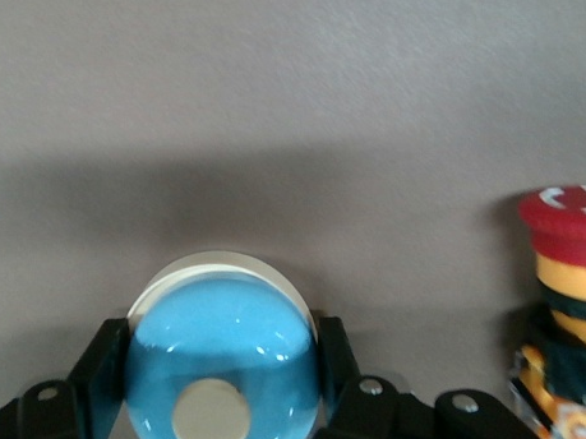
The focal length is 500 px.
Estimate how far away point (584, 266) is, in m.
0.119
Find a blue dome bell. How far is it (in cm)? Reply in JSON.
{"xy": [222, 363], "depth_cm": 12.5}
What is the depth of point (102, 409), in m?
0.126
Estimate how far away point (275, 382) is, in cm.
12.7
